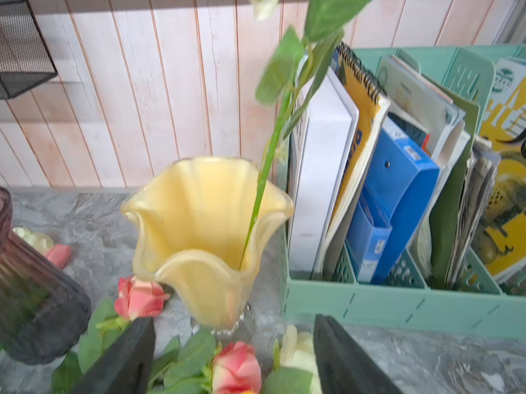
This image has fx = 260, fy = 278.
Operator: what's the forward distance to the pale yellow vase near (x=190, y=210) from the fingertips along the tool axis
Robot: ~173 mm.
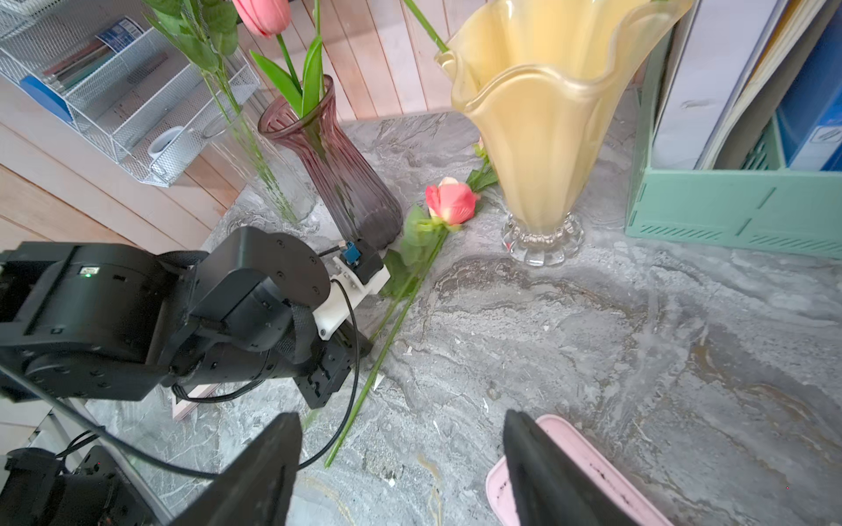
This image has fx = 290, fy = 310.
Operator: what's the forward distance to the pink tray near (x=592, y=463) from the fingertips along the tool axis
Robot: ~76 mm.
